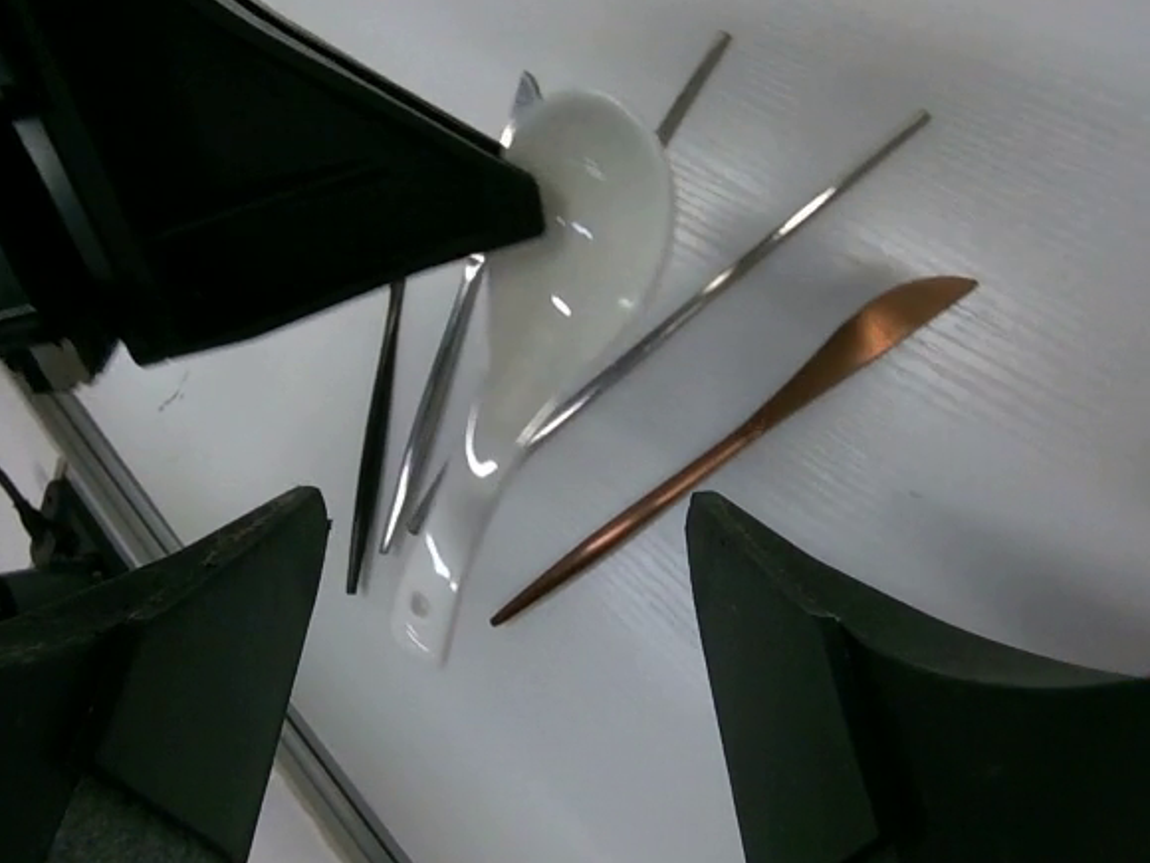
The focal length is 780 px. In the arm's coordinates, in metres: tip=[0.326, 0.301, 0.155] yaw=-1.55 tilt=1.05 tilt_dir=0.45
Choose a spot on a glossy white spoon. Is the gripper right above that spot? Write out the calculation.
Glossy white spoon: at (566, 290)
Spot straight below the gripper: (759, 477)
Error right in the picture ≈ -0.005 m
Error up in the picture ≈ 0.046 m
Picture right, in the arm's axes = (cos(yaw), sin(yaw)) = (cos(-1.55), sin(-1.55)) = (0.021, -1.000)
Picture up, in the arm's axes = (-sin(yaw), cos(yaw)) = (1.000, 0.021)
Move = error right × picture right + error up × picture up = -0.005 × (0.021, -1.000) + 0.046 × (1.000, 0.021) = (0.046, 0.006) m
Target = tip + move = (0.326, 0.301) + (0.046, 0.006) = (0.372, 0.307) m
Length of the move = √(0.046² + 0.006²) = 0.046 m
Lined up (within 0.02 m)? 0.046 ≥ 0.02, so no
